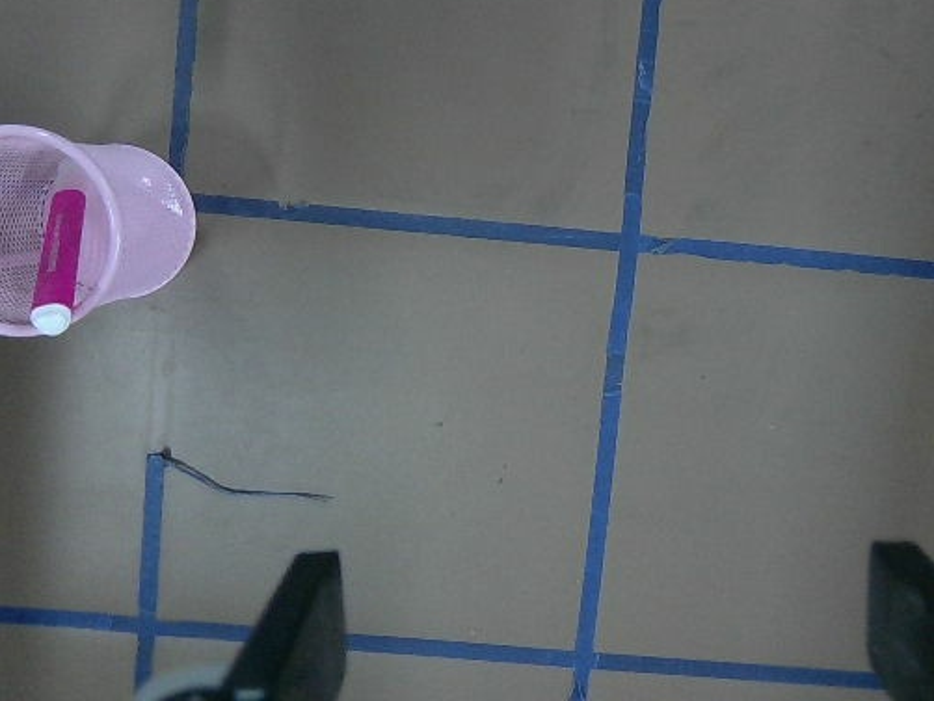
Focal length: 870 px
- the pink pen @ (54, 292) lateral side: left
